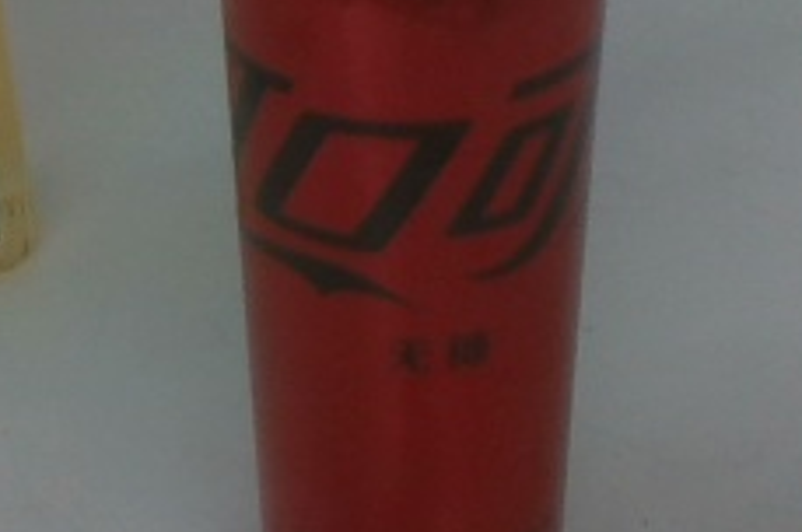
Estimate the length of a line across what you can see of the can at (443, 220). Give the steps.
Physical size ≈ 5.3 cm
Opposite edges: (239, 220), (583, 220)
Apparent size = 583 − 239 = 344 px
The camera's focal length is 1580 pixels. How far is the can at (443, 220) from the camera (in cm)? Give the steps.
Depth = focal length × physical size ÷ apparent size = 1580 × 5.3 ÷ 344 = 24.3 cm
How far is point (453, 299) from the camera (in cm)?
23.7
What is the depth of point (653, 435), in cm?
34.0
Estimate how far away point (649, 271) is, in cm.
39.5
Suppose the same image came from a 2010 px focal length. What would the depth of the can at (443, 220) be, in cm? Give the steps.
Depth = focal length × physical size ÷ apparent size = 2010 × 5.3 ÷ 344 = 31.0 cm
